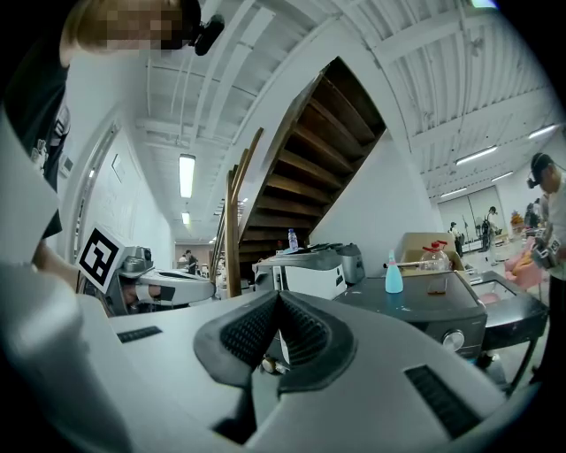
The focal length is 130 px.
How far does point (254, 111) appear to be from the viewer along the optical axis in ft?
3.337

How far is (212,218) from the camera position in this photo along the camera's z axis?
13.649 ft

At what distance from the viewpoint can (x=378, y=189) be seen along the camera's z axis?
4.925 feet

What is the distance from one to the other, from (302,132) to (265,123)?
1.350ft

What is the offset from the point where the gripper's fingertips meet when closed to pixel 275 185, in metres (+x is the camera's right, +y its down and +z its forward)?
(-0.068, -0.451, 1.239)

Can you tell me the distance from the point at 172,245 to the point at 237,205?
14.529ft

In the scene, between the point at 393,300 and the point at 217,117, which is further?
the point at 217,117

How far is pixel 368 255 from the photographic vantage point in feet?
5.168

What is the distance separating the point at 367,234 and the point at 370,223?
162mm

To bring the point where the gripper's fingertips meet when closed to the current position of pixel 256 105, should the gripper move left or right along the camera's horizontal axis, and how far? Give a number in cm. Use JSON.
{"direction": "left", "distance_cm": 23.7}

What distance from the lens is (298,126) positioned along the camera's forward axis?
3.483ft

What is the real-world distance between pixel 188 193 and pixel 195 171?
16.83 inches

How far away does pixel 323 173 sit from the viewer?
5.113ft

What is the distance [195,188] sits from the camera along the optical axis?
8.246 feet

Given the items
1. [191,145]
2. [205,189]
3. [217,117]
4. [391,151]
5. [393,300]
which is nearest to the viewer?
[393,300]

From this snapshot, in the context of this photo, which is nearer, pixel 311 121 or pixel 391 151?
pixel 311 121

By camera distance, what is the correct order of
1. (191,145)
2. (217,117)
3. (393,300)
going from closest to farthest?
(393,300) → (217,117) → (191,145)

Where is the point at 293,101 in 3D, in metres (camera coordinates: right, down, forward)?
(0.093, -1.078, 0.921)

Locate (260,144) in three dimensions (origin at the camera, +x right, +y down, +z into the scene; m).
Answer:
(-0.254, -0.902, 1.374)

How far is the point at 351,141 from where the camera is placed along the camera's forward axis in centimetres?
131.8

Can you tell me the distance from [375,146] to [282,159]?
142.5cm

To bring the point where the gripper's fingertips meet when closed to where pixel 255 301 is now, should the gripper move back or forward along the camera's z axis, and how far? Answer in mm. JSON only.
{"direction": "back", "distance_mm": 24}

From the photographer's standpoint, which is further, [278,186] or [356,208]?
[356,208]

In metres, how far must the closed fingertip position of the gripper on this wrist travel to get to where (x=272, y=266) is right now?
0.875

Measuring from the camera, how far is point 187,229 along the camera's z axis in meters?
4.444

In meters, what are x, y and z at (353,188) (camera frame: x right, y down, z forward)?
(1.029, -0.506, 1.766)

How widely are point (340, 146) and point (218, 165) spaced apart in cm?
189.2
